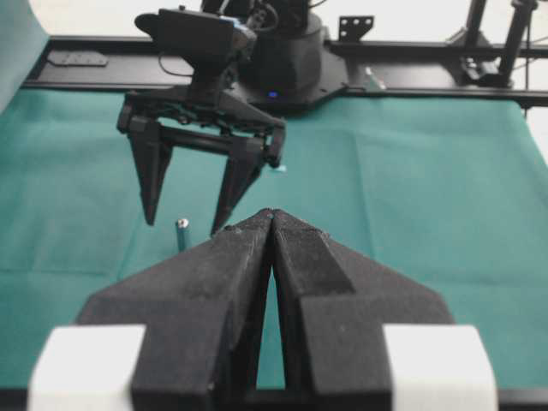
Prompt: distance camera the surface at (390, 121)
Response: 70.6cm.

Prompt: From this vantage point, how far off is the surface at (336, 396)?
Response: 4.9cm.

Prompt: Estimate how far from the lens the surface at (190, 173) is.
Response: 60.6cm.

